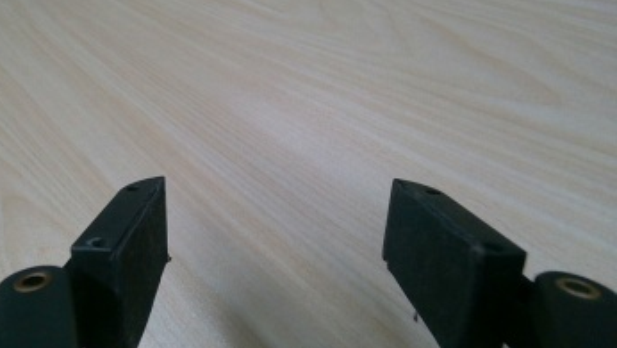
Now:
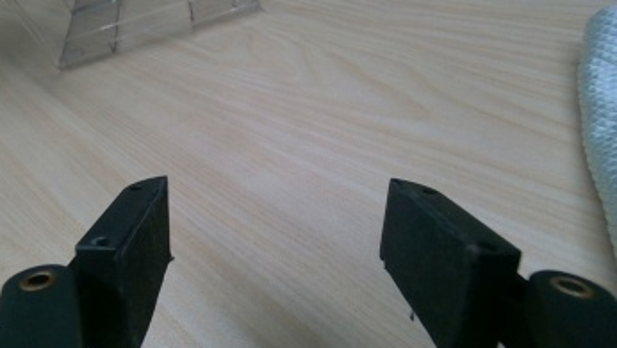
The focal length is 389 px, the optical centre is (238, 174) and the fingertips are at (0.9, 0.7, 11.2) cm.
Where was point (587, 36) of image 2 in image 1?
out of view
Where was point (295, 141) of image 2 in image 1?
[386, 122]
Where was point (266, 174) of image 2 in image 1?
[352, 158]
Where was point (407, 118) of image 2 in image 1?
[529, 102]
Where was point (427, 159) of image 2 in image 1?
[560, 154]
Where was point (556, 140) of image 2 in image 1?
out of view
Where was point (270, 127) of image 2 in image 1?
[354, 103]
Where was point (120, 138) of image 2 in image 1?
[173, 106]
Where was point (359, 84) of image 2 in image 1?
[463, 57]
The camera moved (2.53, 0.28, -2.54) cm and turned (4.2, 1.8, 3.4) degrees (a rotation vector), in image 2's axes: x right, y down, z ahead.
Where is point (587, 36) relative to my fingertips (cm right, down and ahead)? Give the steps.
Match in image 1: out of view, so can't triangulate
Depth ≈ 15.6 cm
Right of the camera = (x − centre x) × depth ÷ focal length = (587 − 238) × 15.6 ÷ 389 = 14.0 cm
Down from the camera = (y − centre y) × depth ÷ focal length = (36 − 174) × 15.6 ÷ 389 = -5.5 cm
From the fingertips = (right, down, depth) − fingertips = (14.0, -5.5, 15.6) − (0.9, 0.7, 11.2) = (13.1, -6.2, 4.4) cm
Would the fingertips close on that exact spot? no
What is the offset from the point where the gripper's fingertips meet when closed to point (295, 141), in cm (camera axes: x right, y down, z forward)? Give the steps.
Match in image 1: (386, 122)
Lens distortion: small
With the camera's turn undone = (386, 122) rotated by (-4.2, -1.8, -3.4) degrees = (369, 143)
Shift in x = 369 − 295 = 74 px
Pixels from centre = 369 − 238 = 131 px
Depth = (focal length × move right − pixels from centre × move ahead) ÷ shift = (389 × 2.53 − 131 × (-2.54)) ÷ 74 = (984.17 − (-332.74)) ÷ 74 = 1316.91 ÷ 74 = 17.8 cm
Right of the camera = (x − centre x) × depth ÷ focal length = (295 − 238) × 17.8 ÷ 389 = 2.6 cm
Down from the camera = (y − centre y) × depth ÷ focal length = (141 − 174) × 17.8 ÷ 389 = -1.5 cm
From the fingertips = (right, down, depth) − fingertips = (2.6, -1.5, 17.8) − (0.9, 0.7, 11.2) = (1.7, -2.2, 6.6) cm
Would the fingertips close on that exact spot? no
